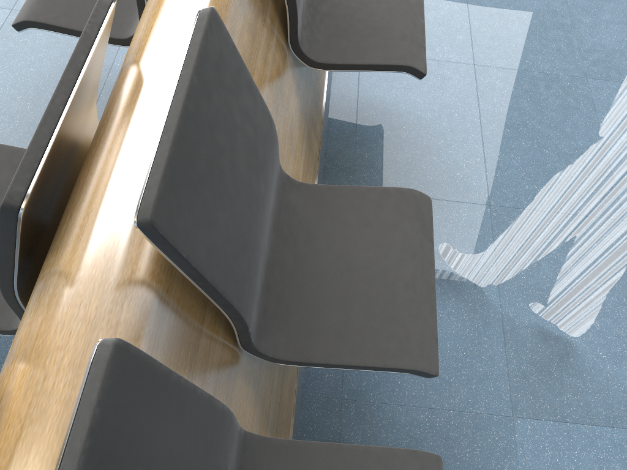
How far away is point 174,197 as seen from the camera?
0.81m

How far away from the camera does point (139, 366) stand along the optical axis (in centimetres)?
69

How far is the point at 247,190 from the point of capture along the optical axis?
1067 mm

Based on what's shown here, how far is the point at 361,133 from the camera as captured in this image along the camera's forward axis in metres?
2.07

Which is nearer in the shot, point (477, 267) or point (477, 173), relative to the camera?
point (477, 267)

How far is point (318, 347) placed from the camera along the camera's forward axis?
1.20 meters

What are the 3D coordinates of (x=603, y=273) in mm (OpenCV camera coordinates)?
(756, 100, 1417)

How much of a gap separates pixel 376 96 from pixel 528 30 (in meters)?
0.88

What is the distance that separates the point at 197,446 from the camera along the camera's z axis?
2.64ft

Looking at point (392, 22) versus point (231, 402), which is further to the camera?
point (392, 22)

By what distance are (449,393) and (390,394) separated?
172 mm

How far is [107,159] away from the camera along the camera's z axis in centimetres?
94

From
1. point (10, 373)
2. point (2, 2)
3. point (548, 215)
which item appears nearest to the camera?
point (10, 373)

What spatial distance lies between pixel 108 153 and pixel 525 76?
193cm

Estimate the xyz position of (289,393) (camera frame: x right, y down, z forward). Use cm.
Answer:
(-6, 42, 143)

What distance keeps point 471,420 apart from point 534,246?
0.52 m

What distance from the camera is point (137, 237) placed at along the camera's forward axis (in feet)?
2.85

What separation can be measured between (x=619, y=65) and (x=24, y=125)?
96.9 inches

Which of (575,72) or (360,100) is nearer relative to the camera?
(360,100)

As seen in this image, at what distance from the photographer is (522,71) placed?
233 cm

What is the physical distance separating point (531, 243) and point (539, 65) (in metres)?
1.22

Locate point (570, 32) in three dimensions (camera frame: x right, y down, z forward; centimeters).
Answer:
(118, -93, 250)

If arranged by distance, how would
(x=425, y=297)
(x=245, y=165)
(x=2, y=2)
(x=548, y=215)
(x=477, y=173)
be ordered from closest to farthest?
(x=245, y=165), (x=425, y=297), (x=548, y=215), (x=477, y=173), (x=2, y=2)
